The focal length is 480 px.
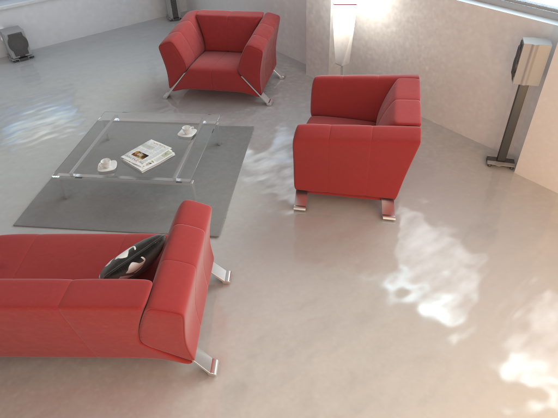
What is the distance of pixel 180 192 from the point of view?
417cm

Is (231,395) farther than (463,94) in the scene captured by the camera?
No

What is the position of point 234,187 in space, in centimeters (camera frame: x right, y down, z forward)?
(-39, -19, 421)

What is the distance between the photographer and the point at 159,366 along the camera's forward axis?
286 cm

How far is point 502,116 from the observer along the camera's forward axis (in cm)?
434

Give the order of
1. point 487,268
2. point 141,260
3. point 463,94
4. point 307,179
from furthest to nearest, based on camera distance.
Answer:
point 463,94
point 307,179
point 487,268
point 141,260

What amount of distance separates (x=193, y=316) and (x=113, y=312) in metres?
0.53

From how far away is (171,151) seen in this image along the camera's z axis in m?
4.10

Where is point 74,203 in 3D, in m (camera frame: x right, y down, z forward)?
(-1.73, -0.05, 4.10)

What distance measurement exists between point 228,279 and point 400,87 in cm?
210

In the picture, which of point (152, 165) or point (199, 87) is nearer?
point (152, 165)

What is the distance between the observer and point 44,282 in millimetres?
2419

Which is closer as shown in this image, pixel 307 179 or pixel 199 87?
pixel 307 179

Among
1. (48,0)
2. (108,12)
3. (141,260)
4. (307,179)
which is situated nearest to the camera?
(141,260)

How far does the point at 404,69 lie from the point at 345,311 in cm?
295

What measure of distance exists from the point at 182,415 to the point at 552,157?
3.39 meters

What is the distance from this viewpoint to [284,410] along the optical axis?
8.60ft

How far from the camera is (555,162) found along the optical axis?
391 centimetres

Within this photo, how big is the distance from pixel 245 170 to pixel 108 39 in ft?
13.7

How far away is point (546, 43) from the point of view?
361 cm

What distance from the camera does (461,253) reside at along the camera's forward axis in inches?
138

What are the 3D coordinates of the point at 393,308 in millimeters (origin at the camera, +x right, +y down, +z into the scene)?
(739, 648, 3130)

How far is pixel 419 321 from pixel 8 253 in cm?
264
